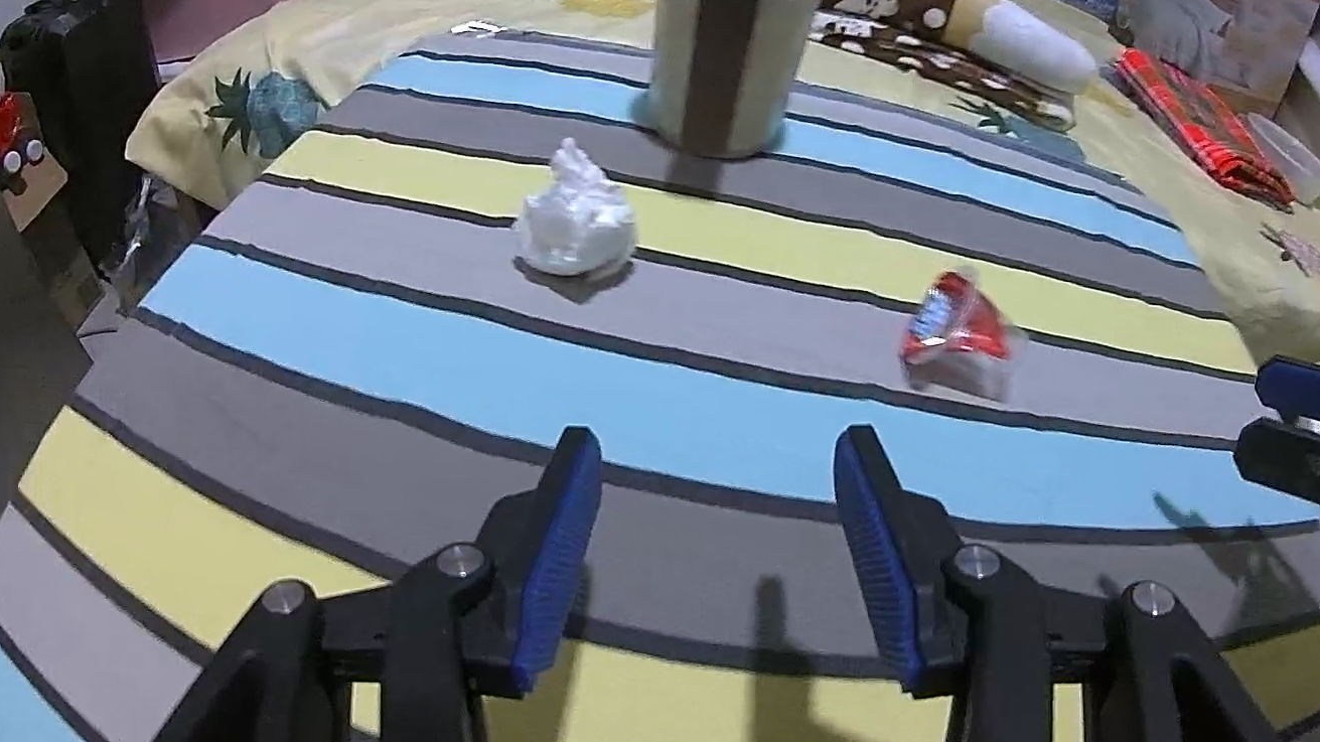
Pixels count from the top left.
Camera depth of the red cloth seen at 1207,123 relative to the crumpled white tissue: farther.
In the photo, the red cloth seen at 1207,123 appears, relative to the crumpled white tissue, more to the right.
